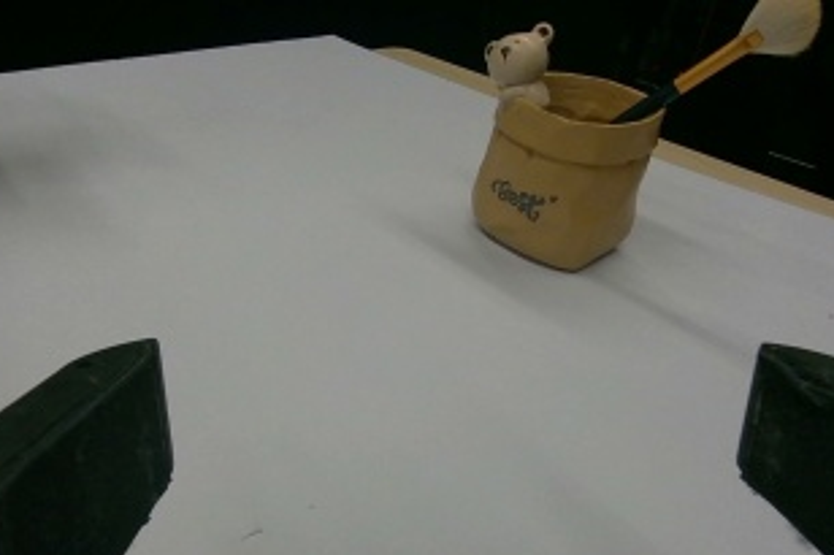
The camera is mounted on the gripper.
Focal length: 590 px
Q: What distance separates the tan wooden cup from the camera, in inches?
A: about 10.5 inches
Q: Check whether the width of the tan wooden cup is under 5 inches.
A: yes
